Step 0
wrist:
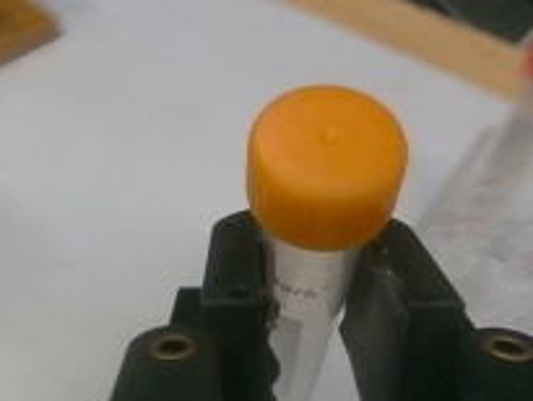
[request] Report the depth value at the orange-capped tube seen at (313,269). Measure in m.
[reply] Around 0.080 m.
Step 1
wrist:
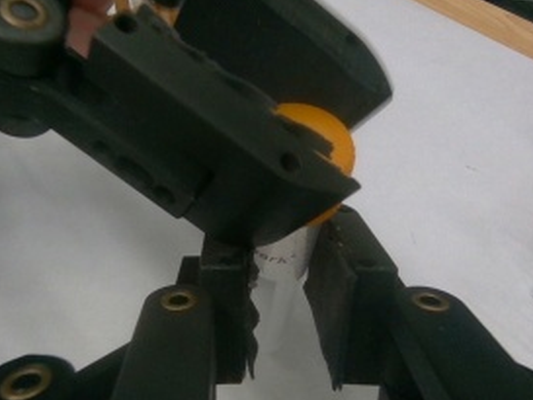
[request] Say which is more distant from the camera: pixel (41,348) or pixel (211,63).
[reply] Pixel (41,348).
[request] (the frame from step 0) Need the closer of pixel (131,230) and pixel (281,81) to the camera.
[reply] Pixel (131,230).
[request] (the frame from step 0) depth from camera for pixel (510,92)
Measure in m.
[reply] Around 0.403 m.
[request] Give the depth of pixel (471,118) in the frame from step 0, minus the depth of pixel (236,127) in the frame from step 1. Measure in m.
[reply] 0.267 m.
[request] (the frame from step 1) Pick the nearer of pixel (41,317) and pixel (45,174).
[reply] Pixel (41,317).
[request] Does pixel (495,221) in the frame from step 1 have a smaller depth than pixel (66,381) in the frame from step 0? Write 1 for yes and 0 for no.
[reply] 0
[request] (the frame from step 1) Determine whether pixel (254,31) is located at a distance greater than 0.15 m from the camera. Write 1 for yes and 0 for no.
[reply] 0
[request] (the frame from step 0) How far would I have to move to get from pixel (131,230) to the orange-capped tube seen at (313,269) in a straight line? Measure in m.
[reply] Around 0.213 m.
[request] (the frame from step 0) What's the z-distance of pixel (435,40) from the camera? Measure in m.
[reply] Around 0.442 m.
